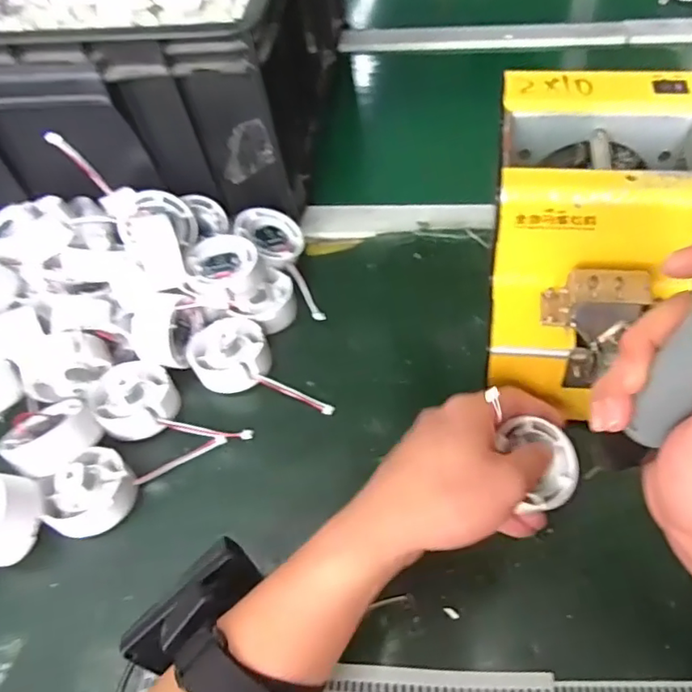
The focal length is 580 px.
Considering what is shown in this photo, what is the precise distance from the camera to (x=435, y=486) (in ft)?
0.876

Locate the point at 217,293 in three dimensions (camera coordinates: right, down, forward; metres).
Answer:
(-0.091, -0.036, 0.444)

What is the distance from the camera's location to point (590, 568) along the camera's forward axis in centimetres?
31.6

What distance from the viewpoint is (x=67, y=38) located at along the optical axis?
0.441 meters

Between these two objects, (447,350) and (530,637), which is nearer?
(530,637)

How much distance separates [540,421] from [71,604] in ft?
0.995

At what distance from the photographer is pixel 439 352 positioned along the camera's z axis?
1.426 ft

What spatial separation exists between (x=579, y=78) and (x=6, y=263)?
1.531 feet

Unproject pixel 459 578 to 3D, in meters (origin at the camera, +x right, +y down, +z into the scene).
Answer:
(0.068, 0.137, 0.323)

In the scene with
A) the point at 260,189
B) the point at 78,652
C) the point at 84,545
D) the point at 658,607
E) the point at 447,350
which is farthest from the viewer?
the point at 260,189

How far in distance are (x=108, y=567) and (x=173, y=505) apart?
0.168ft

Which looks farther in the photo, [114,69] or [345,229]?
[345,229]

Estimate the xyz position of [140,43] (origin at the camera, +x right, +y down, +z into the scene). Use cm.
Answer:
(-13.5, -20.3, 43.3)

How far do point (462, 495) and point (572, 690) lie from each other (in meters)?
0.128

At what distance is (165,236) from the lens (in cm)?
45.1

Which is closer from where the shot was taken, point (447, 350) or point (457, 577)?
point (457, 577)

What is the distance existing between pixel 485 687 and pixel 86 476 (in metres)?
0.273

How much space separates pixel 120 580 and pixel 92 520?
0.041 m

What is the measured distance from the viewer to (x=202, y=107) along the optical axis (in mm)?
500

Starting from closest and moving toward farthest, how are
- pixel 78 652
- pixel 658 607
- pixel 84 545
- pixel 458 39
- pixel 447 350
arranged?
pixel 658 607
pixel 78 652
pixel 84 545
pixel 447 350
pixel 458 39

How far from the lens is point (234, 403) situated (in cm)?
44.9

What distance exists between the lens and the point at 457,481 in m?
0.266

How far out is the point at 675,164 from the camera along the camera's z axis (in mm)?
363
